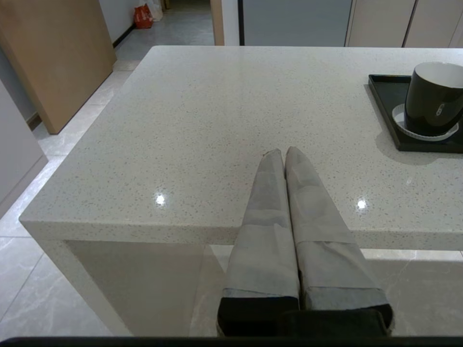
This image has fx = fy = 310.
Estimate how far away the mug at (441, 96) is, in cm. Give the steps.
Actual span ≈ 11.4 cm
Opposite edges: (430, 135), (451, 63)
Apparent span = √((451 − 430)² + (135 − 63)²) = 75 px
Distance from the camera = focal length × actual span / apparent span = 310 × 11.4 / 75 = 47.1 cm
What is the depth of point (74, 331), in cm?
102.2
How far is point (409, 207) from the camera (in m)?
0.40
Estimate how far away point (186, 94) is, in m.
0.61
